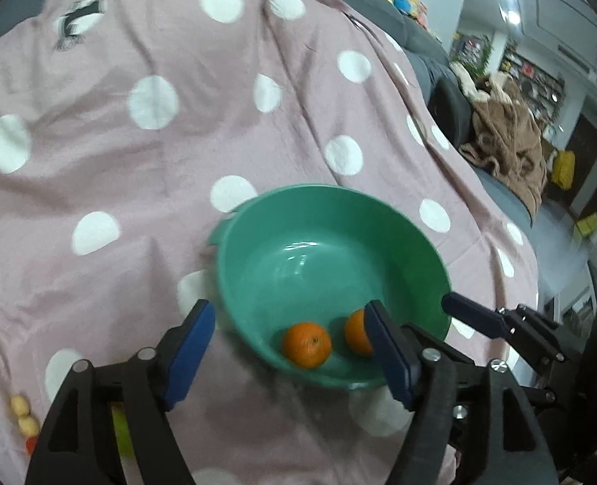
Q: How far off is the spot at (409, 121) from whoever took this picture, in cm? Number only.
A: 43.1
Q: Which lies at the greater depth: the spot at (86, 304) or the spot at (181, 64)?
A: spot at (181, 64)
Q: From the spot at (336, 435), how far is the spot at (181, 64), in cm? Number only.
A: 43.2
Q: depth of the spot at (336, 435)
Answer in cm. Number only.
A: 16.3
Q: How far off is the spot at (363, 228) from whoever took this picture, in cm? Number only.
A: 29.0
